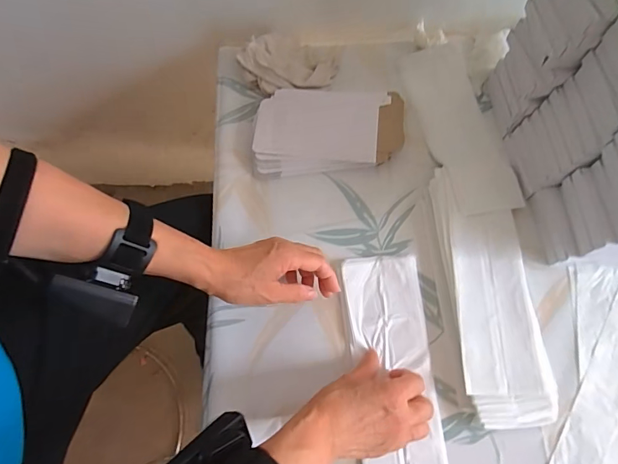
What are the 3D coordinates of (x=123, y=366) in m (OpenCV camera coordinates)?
(-0.381, 0.277, 0.887)

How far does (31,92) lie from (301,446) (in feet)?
2.384

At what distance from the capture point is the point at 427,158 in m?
0.533

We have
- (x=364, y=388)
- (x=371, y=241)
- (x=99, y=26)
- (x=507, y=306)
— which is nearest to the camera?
(x=364, y=388)

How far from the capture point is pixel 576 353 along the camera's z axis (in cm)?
45.4

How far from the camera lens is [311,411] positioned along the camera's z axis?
0.357 metres

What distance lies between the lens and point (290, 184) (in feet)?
1.755

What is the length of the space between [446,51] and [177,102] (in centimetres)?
46.2

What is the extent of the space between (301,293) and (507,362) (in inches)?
8.71

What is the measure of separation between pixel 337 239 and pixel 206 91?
15.82 inches

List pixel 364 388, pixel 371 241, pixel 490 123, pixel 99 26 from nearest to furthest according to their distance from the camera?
pixel 364 388, pixel 371 241, pixel 490 123, pixel 99 26

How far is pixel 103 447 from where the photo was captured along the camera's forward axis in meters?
0.824

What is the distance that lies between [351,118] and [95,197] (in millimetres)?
328

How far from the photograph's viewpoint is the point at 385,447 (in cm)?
38.2

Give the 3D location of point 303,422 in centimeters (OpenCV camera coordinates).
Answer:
(-0.4, 15.2, 34.6)

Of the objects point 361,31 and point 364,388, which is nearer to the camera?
point 364,388

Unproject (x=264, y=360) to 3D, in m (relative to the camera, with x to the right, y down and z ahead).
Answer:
(-0.047, 0.138, 0.464)

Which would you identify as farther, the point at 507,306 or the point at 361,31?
the point at 361,31

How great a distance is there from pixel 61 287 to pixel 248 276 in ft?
0.499

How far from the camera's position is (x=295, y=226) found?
516mm

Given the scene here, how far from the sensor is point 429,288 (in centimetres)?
48.7

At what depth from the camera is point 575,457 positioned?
0.420m

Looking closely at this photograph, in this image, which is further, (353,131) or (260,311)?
(353,131)
